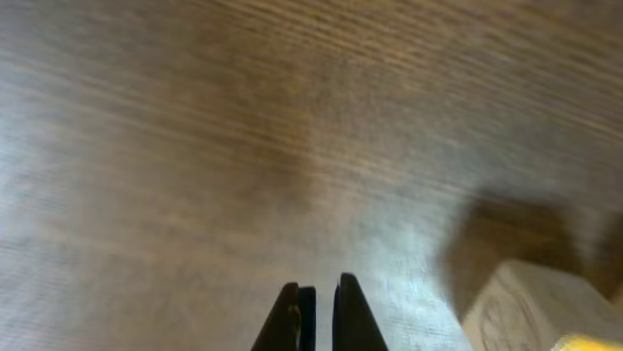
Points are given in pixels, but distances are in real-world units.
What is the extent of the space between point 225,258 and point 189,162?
0.030 m

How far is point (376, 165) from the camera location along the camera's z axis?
0.106m

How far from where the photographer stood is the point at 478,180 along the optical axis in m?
0.110

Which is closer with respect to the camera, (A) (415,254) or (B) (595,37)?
(B) (595,37)

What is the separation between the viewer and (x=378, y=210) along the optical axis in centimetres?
11.2

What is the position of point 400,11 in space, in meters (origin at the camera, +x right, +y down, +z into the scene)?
(0.020, -0.037, 0.090)

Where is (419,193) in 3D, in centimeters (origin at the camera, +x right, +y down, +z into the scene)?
(2.9, 0.5, 11.1)

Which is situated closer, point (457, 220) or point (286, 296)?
point (286, 296)

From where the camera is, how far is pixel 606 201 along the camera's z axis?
0.116m

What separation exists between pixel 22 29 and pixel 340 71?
0.070m

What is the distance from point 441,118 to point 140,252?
0.288 ft

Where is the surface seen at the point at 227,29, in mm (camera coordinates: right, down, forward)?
(-19, -32, 89)

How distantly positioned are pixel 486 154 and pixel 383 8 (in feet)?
0.154

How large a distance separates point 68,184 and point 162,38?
46 mm

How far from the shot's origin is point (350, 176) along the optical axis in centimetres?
10.7

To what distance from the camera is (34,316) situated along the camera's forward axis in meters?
0.121

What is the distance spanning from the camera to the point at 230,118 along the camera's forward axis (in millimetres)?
98

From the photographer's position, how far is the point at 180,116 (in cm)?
9.7

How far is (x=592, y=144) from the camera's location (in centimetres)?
10.8

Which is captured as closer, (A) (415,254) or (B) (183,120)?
(B) (183,120)
